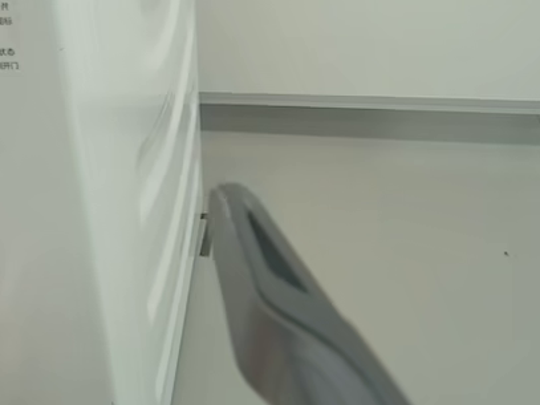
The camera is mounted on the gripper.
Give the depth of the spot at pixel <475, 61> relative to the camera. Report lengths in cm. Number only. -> 90.0
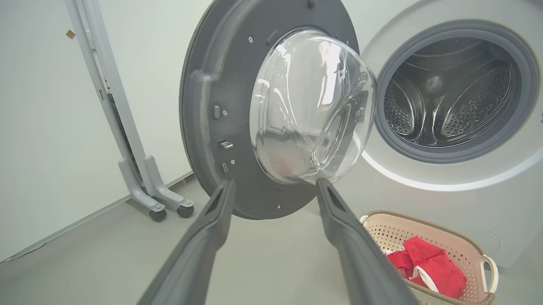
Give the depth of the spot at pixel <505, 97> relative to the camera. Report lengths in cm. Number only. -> 42.1
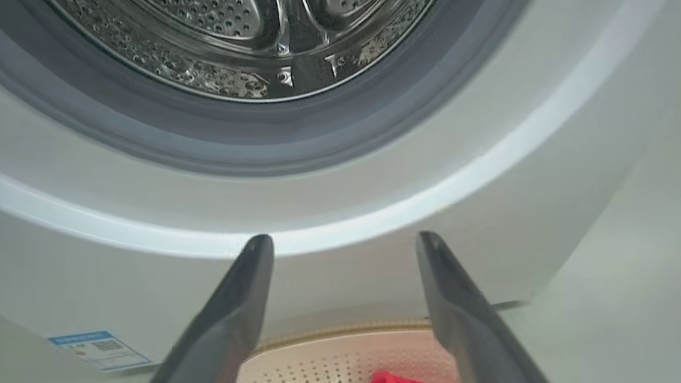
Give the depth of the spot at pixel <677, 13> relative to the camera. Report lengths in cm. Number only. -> 20.3
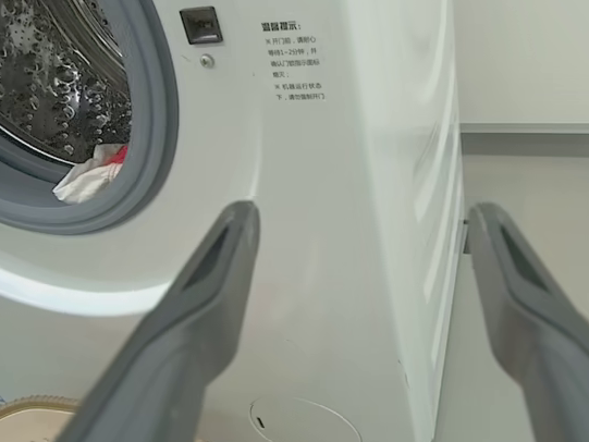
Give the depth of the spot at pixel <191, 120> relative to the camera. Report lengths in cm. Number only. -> 34.5
